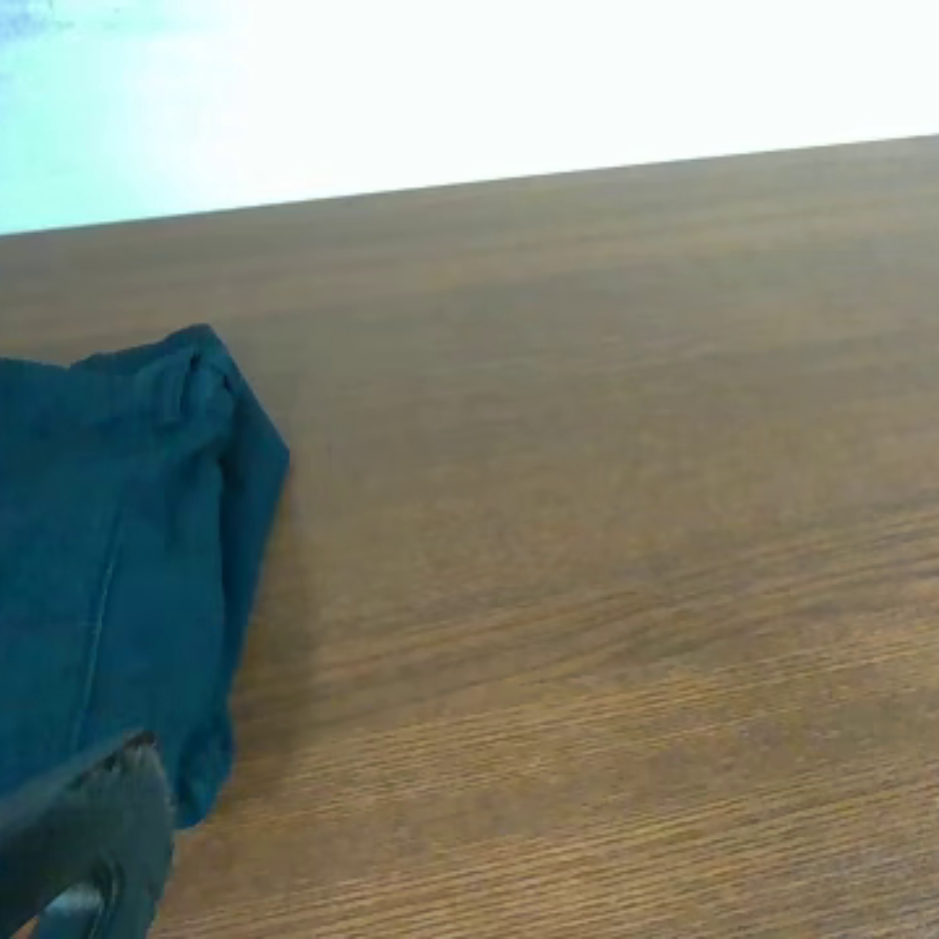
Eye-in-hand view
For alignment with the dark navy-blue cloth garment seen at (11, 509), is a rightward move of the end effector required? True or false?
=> false
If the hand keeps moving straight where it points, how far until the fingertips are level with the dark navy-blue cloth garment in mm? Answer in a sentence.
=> The dark navy-blue cloth garment is 182 millimeters ahead.
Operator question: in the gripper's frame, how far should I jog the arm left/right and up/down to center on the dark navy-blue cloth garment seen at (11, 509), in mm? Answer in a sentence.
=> You'd move 196 millimeters to the left and 67 millimeters down.
